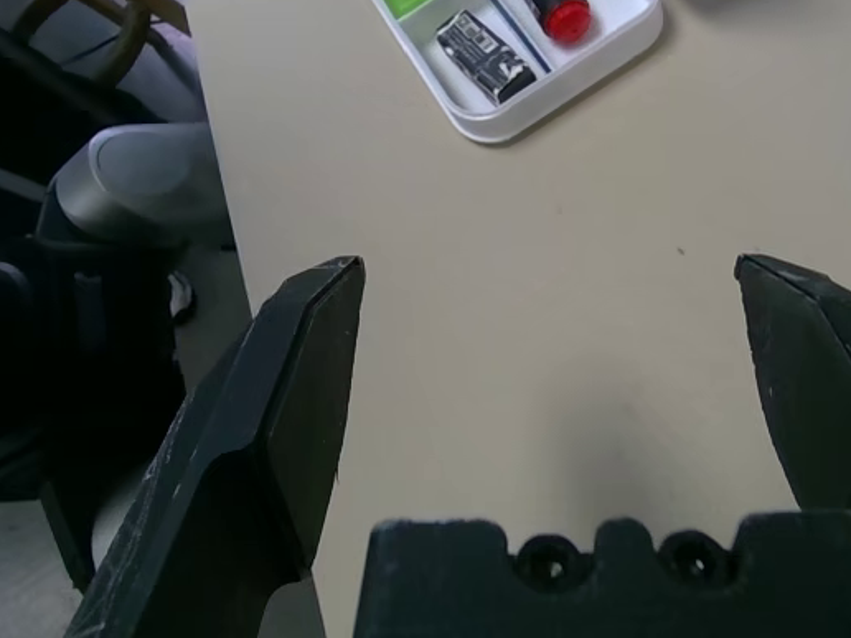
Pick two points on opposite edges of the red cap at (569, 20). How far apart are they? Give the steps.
Actual span ≈ 1.7 cm
Opposite edges: (552, 38), (587, 3)
Span in pixels = √((587 - 552)² + (38 - 3)²) = 49 px
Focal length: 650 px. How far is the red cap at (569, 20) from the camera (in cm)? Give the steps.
Distance = focal length × actual span / span in pixels = 650 × 1.7 / 49 = 22.6 cm
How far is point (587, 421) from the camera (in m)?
0.183
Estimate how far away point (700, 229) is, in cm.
19.5
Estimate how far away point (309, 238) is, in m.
0.233
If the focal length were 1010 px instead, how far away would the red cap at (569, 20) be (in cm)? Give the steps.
Distance = focal length × actual span / span in pixels = 1010 × 1.7 / 49 = 35.0 cm
